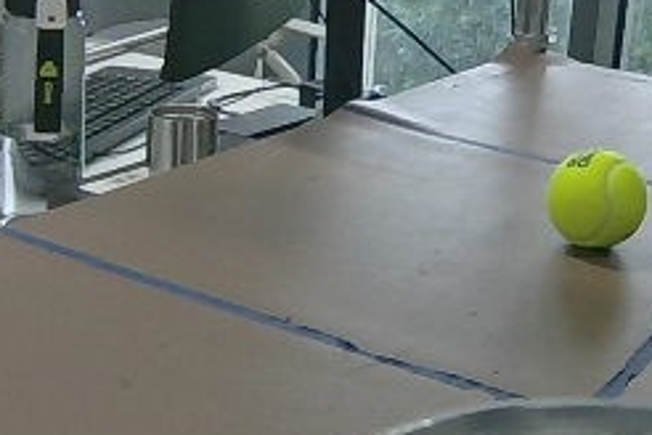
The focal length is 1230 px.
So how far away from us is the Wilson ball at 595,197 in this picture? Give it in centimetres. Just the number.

79.7

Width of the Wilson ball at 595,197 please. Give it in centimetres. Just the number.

6.4

